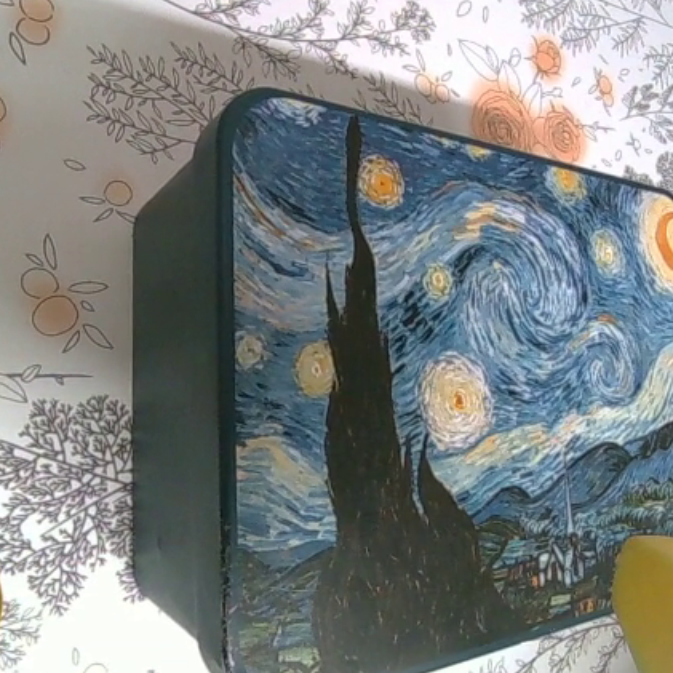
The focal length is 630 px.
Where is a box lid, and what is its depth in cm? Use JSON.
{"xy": [467, 389], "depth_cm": 15.2}
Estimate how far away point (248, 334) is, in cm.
12.4
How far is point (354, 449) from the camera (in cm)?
13.4
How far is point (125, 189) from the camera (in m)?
0.191
